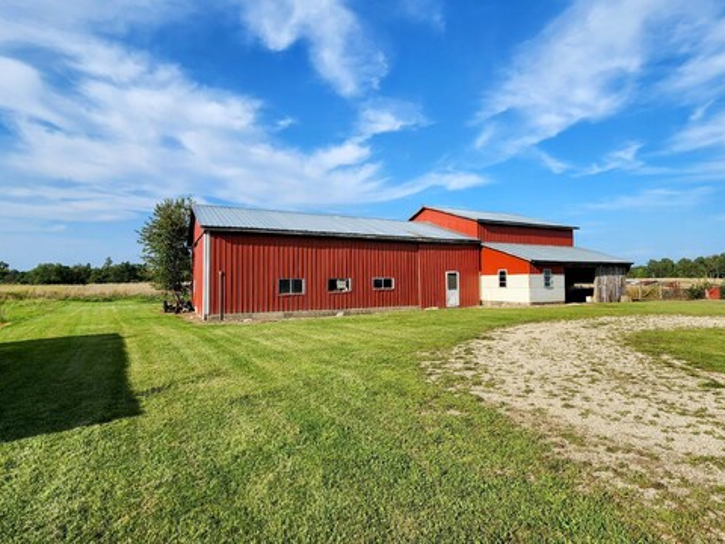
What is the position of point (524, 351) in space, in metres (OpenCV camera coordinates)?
(4.29, 2.09, 10.88)

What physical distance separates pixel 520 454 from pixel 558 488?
76 centimetres

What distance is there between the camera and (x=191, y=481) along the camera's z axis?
4.18 m

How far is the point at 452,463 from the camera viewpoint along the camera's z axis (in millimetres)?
4415

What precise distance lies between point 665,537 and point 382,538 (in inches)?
84.9

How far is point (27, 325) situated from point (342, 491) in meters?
21.1

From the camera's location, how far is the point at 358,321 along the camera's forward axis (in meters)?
19.5

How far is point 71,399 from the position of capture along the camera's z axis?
712cm

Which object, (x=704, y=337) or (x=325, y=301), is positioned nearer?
(x=704, y=337)

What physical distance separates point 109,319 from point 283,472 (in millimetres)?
20621

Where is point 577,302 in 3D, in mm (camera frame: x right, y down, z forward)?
(15894, 2297, 30300)

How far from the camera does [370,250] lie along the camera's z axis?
974 inches

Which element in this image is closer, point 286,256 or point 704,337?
point 704,337

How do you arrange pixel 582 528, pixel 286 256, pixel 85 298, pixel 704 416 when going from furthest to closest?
pixel 85 298, pixel 286 256, pixel 704 416, pixel 582 528

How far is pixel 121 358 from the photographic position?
10556mm

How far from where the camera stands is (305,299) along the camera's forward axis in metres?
22.5

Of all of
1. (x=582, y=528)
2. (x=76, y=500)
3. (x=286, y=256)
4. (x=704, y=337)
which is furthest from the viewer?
(x=286, y=256)

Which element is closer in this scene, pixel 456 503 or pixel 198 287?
pixel 456 503

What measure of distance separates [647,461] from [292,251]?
63.5 feet

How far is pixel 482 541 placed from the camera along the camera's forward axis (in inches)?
124

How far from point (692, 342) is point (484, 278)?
57.7ft

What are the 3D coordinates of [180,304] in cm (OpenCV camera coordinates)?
(-1200, 216, 2820)

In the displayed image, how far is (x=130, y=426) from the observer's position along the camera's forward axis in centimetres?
573
